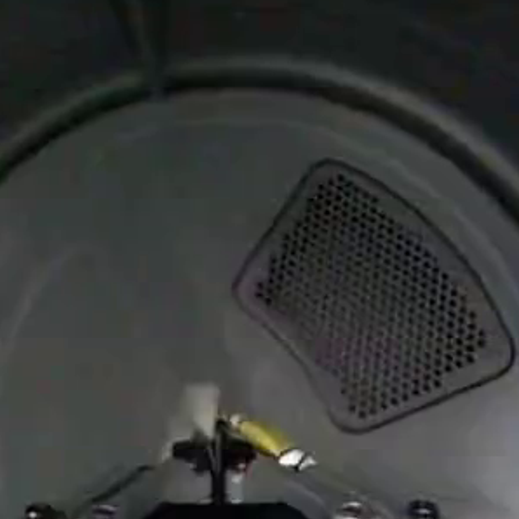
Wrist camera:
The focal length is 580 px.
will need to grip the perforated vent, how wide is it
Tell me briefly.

About 192 mm, judging by the image.

